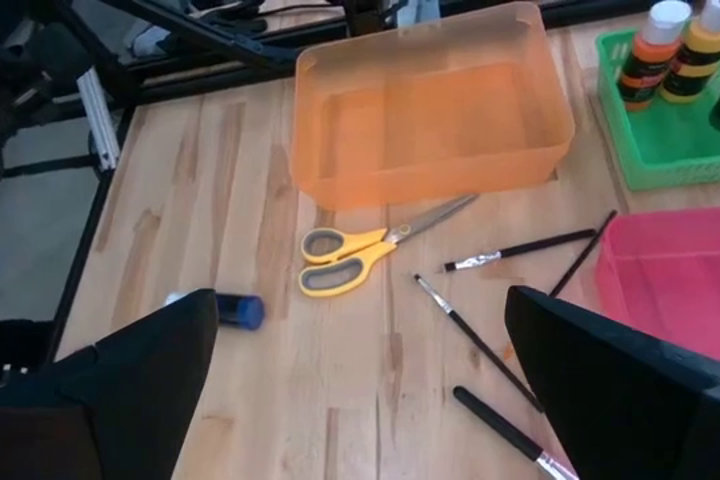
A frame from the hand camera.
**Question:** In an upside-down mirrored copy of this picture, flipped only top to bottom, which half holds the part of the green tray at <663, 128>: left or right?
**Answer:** Right.

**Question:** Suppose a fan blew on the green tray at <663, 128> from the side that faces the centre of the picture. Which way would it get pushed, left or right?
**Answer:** Right.

